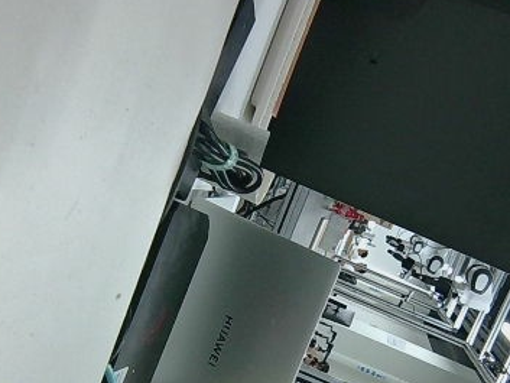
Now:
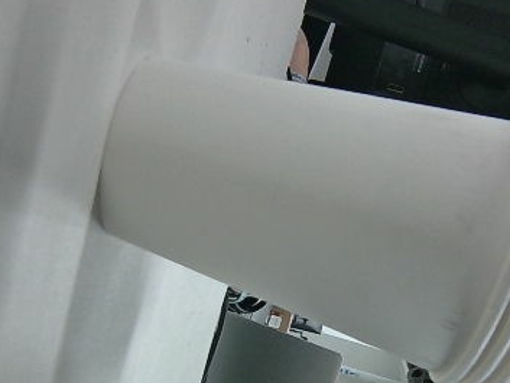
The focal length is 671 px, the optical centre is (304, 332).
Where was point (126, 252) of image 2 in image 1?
out of view
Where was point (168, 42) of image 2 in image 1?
out of view
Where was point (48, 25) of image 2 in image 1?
out of view
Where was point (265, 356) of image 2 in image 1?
[259, 261]
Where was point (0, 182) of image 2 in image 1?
out of view
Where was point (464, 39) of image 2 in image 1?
out of view
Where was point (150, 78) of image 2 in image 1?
out of view
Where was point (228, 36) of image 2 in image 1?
out of view
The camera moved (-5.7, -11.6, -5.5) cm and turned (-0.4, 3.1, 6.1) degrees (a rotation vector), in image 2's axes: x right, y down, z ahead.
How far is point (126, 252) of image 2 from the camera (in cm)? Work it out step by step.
Same point in image 1: out of view, so can't triangulate
Estimated depth ≈ 22.0 cm
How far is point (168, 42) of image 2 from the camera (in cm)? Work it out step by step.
Same point in image 1: out of view, so can't triangulate
Estimated depth ≈ 19.8 cm
